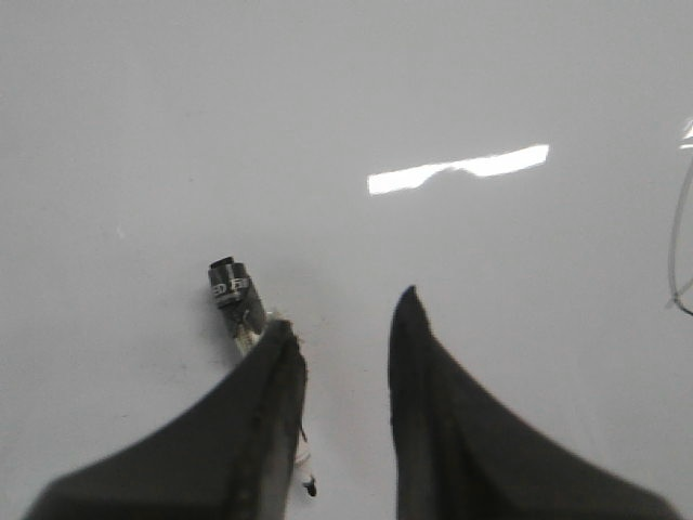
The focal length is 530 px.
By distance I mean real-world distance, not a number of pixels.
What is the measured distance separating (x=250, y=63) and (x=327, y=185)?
7.7cm

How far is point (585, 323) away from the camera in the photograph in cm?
30.4

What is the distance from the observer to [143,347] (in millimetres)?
296

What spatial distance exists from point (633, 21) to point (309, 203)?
0.202 metres

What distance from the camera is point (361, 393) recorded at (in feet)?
0.993

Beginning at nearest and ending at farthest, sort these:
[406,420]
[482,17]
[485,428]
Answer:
[485,428] < [406,420] < [482,17]

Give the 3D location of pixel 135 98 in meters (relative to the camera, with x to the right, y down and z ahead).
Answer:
(-0.113, -0.074, 0.286)

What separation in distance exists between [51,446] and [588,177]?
1.097 ft

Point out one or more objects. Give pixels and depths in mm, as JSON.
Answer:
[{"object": "marker", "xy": [229, 295], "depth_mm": 266}]

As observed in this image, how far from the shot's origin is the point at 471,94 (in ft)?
0.956

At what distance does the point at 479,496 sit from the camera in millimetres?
64

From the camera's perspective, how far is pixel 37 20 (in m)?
0.281

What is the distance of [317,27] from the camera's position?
286 millimetres

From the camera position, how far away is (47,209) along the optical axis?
0.949ft

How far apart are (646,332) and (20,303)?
350 mm

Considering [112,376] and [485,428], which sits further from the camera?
[112,376]

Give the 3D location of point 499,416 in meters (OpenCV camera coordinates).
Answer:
(0.023, 0.027, 0.081)
